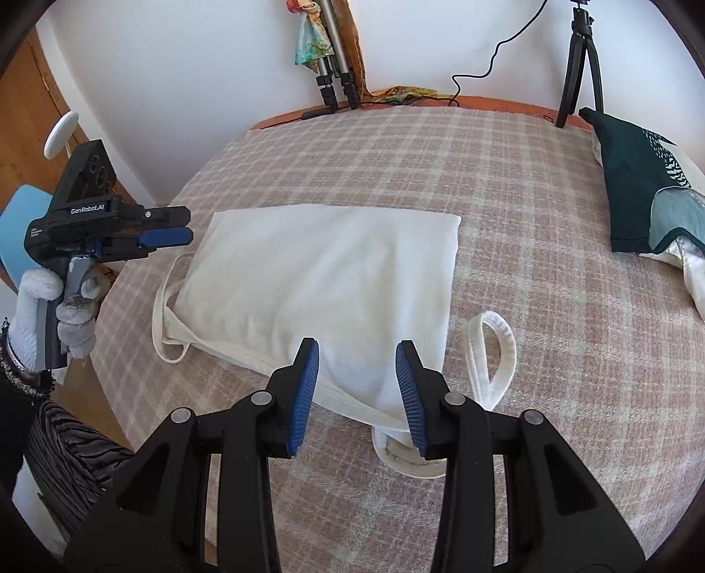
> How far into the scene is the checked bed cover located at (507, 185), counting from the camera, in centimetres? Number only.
21.5
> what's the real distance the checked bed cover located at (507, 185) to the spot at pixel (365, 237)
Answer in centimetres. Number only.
15.0
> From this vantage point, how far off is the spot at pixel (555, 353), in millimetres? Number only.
127
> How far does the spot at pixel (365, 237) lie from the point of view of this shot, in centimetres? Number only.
19.1
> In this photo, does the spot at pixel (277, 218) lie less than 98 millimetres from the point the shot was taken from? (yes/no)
No
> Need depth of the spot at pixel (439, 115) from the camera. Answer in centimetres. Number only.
32.6
